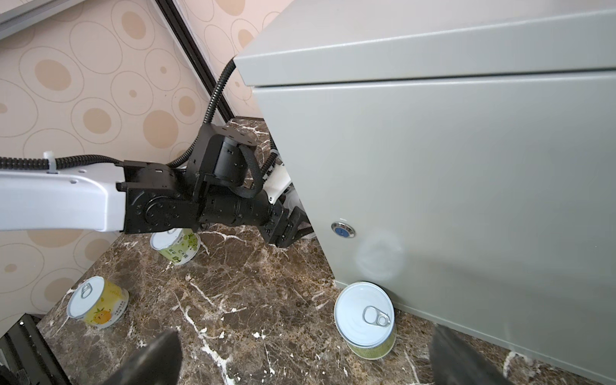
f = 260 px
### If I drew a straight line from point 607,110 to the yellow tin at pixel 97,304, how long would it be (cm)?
66.5 cm.

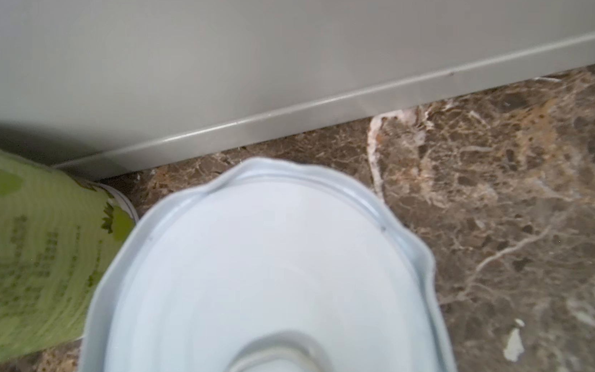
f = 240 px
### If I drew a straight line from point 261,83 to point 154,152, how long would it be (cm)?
6.6 cm.

